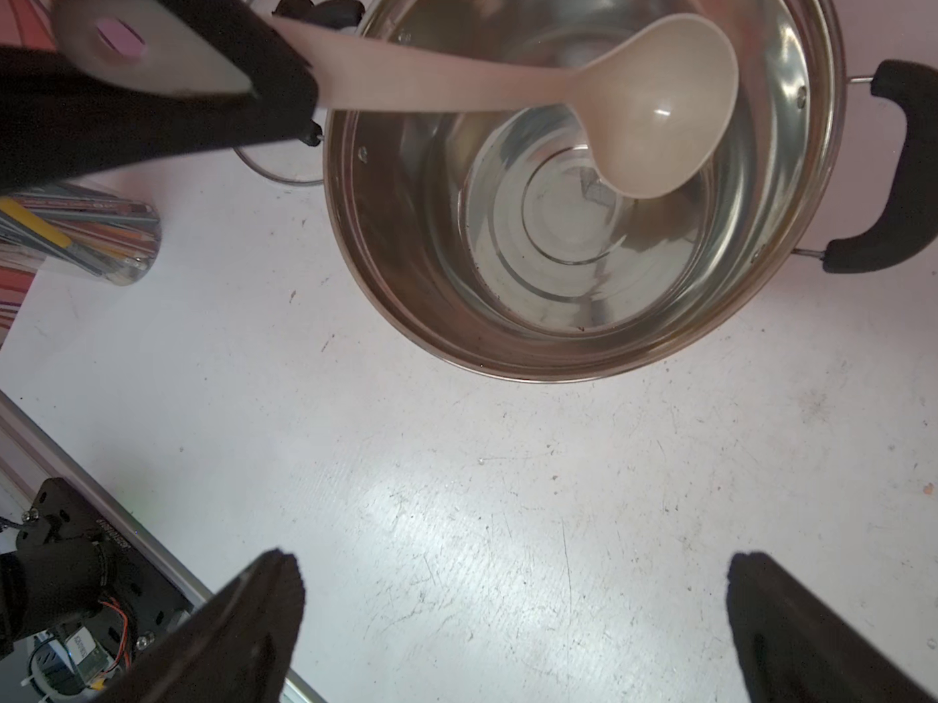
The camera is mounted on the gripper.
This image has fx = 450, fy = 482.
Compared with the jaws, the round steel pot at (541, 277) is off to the right.
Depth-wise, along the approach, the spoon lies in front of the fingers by 22.5cm.
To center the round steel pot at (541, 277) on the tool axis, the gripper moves 1.2cm to the right and 3.4cm down.
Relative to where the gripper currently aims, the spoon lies 7.4cm to the right and 8.2cm up.
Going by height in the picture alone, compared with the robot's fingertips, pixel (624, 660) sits lower.
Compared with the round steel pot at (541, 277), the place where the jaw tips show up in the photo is lower.
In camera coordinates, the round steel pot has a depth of 34.2cm.
